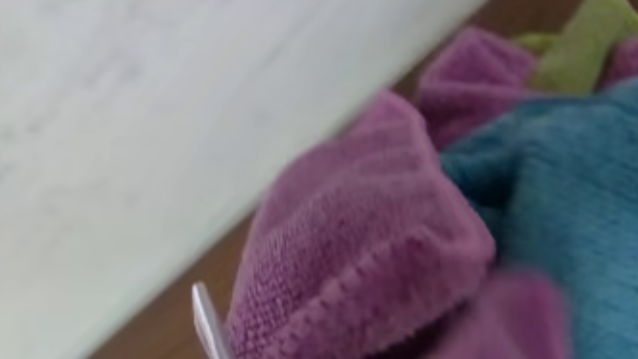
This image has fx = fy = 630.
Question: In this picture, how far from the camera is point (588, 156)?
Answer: 18.6 centimetres

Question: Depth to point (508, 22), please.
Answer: 33.8 centimetres

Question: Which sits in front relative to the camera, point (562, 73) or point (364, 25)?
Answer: point (562, 73)

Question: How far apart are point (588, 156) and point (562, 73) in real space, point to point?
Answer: 11.3 centimetres

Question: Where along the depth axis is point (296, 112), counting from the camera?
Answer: 39.5 centimetres

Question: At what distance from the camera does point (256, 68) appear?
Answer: 36.1 centimetres

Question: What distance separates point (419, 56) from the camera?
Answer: 37.3 centimetres

